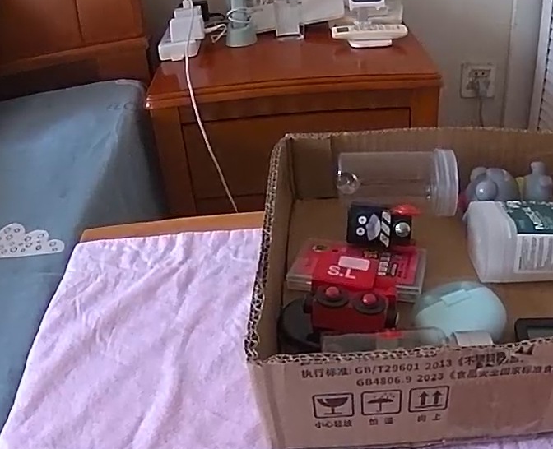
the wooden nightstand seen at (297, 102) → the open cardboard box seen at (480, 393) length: 75cm
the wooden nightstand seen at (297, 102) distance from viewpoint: 97cm
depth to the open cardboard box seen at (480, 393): 29cm
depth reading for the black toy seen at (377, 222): 41cm
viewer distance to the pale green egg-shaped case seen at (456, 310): 35cm
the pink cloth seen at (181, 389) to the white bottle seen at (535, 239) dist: 24cm
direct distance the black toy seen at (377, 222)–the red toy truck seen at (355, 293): 8cm
